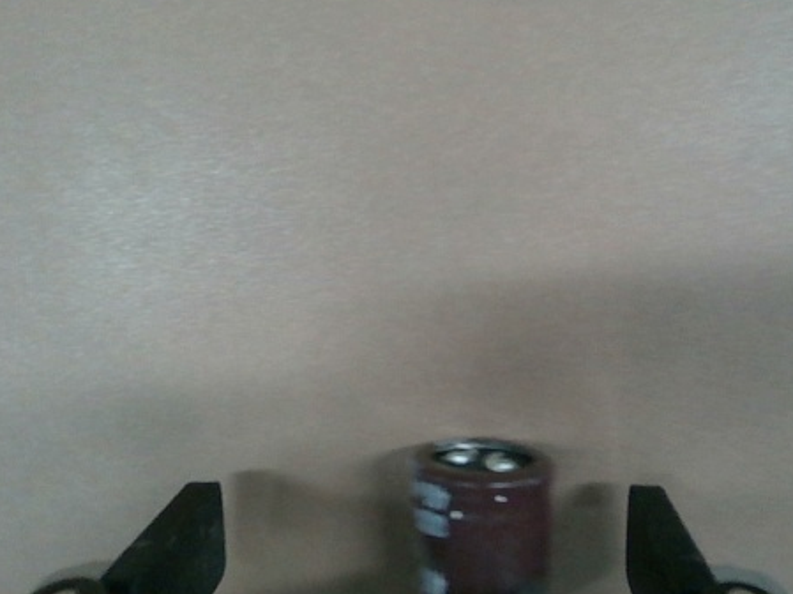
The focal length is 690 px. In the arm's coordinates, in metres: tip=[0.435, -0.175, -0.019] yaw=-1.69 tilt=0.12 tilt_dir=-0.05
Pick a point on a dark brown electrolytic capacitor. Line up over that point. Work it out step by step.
Dark brown electrolytic capacitor: pixel (481, 490)
Going straight down, the gripper lands at: (425, 522)
Error right in the image ≈ 0.014 m
Error up in the image ≈ 0.018 m
Image right, in the arm's axes = (cos(yaw), sin(yaw)) = (cos(-1.69), sin(-1.69)) = (-0.119, -0.993)
Image up, in the arm's axes = (-sin(yaw), cos(yaw)) = (0.993, -0.119)
Move = error right × image right + error up × image up = 0.014 × (-0.119, -0.993) + 0.018 × (0.993, -0.119) = (0.016, -0.016) m
New position = tip + move = (0.435, -0.175) + (0.016, -0.016) = (0.451, -0.191) m
Length of the move = √(0.016² + (-0.016)²) = 0.023 m
Lined up already (within 0.02 m)? 0.023 ≥ 0.02, so no
